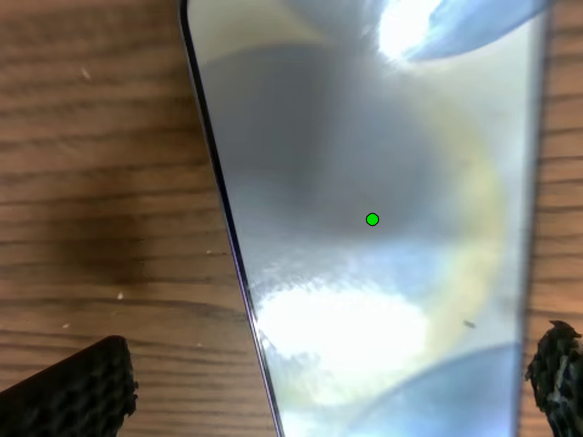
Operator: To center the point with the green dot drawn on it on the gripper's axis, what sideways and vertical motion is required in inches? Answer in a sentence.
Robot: Depth aside, aligning with the point with the green dot drawn on it needs a move of 0.5 in to the right and 1.0 in up.
